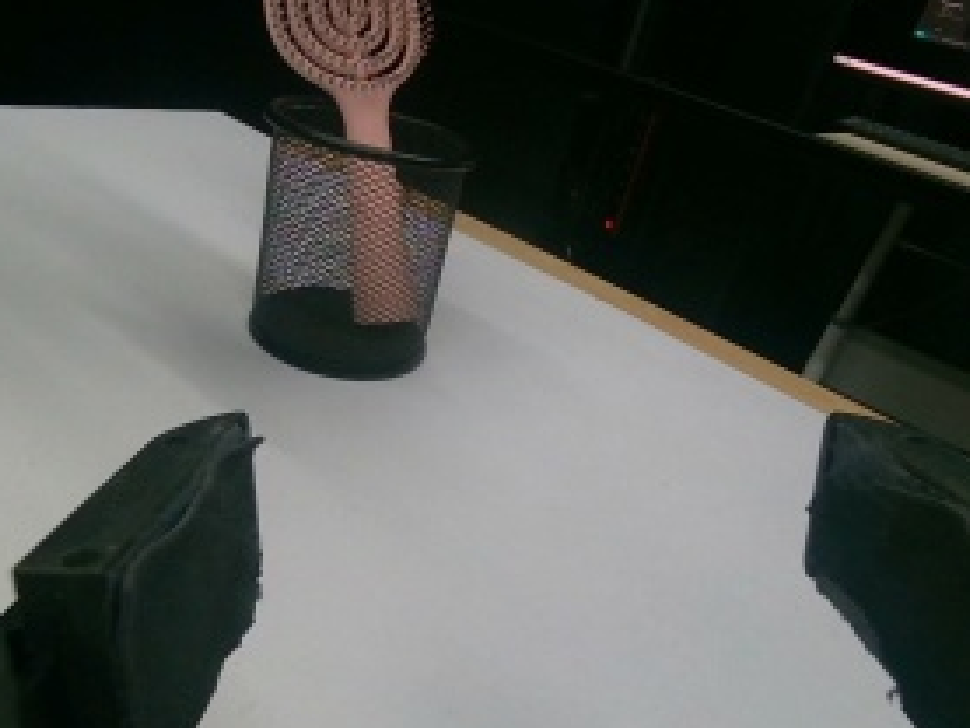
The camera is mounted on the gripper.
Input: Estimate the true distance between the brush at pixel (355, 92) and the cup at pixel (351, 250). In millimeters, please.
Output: around 83 millimeters
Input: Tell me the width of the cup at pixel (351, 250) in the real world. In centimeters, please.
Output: around 7.5 centimeters
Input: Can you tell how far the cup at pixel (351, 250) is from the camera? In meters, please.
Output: around 0.303 meters
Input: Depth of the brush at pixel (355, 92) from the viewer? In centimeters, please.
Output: around 33.6 centimeters
